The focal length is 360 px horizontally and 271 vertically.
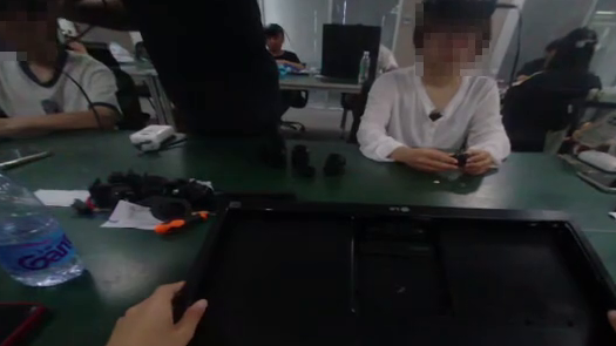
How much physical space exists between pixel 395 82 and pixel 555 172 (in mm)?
582

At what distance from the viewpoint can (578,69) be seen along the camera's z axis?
8.192 feet

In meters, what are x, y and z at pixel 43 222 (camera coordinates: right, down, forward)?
(-0.297, 0.077, 0.438)

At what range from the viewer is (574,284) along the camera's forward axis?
0.38 meters

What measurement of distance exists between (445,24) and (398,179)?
584 millimetres

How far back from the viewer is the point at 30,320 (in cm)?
35.4

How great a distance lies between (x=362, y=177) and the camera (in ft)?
3.10

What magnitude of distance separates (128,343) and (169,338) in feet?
0.10

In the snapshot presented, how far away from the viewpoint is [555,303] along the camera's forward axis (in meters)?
0.35

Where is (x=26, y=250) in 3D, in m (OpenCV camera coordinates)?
(-0.313, 0.114, 0.421)

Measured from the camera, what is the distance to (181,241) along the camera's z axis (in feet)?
1.87

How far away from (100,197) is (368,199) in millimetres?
511

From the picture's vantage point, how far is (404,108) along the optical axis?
1275 mm

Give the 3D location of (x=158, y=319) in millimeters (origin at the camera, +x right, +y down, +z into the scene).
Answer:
(-133, 165, 296)

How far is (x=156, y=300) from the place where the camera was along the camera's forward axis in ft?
1.06

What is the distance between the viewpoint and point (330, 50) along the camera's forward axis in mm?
3470

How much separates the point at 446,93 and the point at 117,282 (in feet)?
3.80
